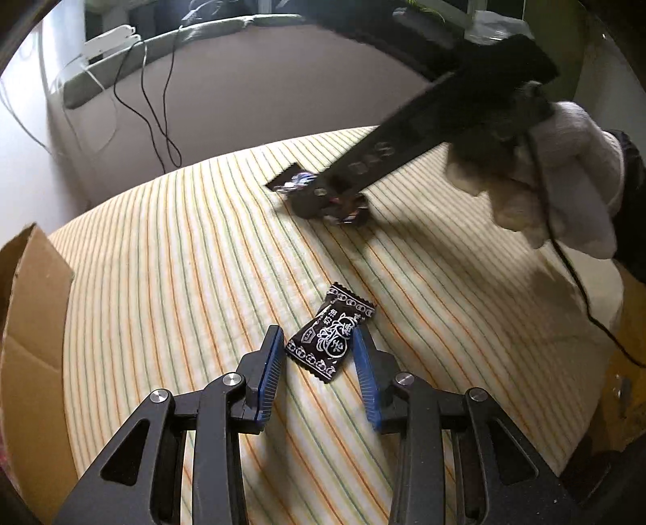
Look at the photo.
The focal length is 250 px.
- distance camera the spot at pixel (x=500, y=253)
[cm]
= 16.9
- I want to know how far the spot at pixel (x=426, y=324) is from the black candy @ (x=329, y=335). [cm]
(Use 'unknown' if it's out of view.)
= 5.9
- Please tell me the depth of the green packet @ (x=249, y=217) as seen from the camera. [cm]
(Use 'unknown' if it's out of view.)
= unknown
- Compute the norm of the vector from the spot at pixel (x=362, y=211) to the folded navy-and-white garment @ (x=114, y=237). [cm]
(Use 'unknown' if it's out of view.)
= unknown
